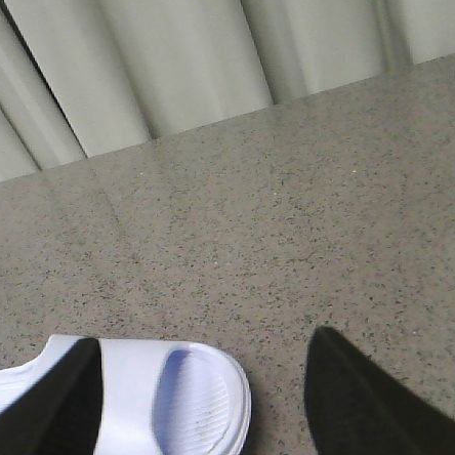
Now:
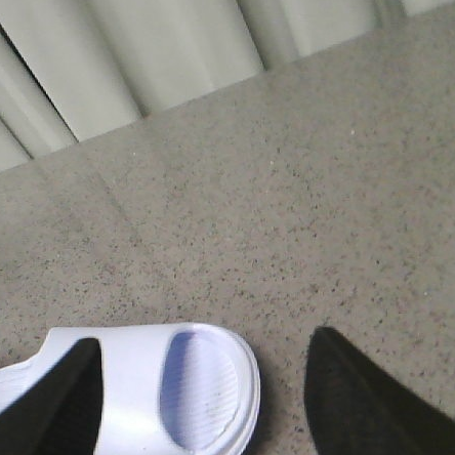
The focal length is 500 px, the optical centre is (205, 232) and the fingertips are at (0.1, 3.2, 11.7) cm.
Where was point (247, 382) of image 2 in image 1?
[239, 403]
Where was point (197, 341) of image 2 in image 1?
[191, 360]
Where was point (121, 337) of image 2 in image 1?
[119, 348]
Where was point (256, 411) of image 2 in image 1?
[245, 431]
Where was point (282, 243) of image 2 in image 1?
[280, 272]
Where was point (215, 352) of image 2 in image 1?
[209, 371]
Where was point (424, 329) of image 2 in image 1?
[410, 367]
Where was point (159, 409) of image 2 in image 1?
[152, 422]
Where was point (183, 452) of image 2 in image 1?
out of view
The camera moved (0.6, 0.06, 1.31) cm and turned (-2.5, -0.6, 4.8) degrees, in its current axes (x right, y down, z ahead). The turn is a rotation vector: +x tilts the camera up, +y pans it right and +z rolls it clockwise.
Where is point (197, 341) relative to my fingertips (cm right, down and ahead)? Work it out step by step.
Same point in image 1: (191, 360)
Lens distortion: small
Without the rotation = (191, 360) rotated by (2.5, 0.6, -4.8) degrees = (206, 337)
Shift in x = 206 − 197 = 9 px, too small to triangulate
Estimated depth ≈ 30.3 cm
Right of the camera = (x − centre x) × depth / focal length = (197 − 205) × 30.3 / 500 = -0.5 cm
Down from the camera = (y − centre y) × depth / focal length = (341 − 232) × 30.3 / 500 = 6.6 cm
From the fingertips = (right, down, depth) − fingertips = (-0.5, 6.6, 30.3) − (0.1, 3.2, 11.7) = (-0.6, 3.4, 18.6) cm
Between the fingers? no
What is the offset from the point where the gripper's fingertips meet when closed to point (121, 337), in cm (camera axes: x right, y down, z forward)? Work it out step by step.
Same point in image 1: (119, 348)
Lens distortion: small
Without the rotation = (119, 348) rotated by (2.5, 0.6, -4.8) degrees = (134, 332)
Shift in x = 134 − 121 = 13 px
Pixels from centre = 134 − 205 = -71 px
Depth = (focal length × move right − pixels from centre × move ahead) / shift = (500 × 0.6 − (-71) × 1.31) / 13 = (300 − (-93.01)) / 13 = 393.01 / 13 = 30.2 cm
Right of the camera = (x − centre x) × depth / focal length = (121 − 205) × 30.2 / 500 = -5.1 cm
Down from the camera = (y − centre y) × depth / focal length = (337 − 232) × 30.2 / 500 = 6.3 cm
From the fingertips = (right, down, depth) − fingertips = (-5.1, 6.3, 30.2) − (0.1, 3.2, 11.7) = (-5.2, 3.1, 18.5) cm
Between the fingers? no
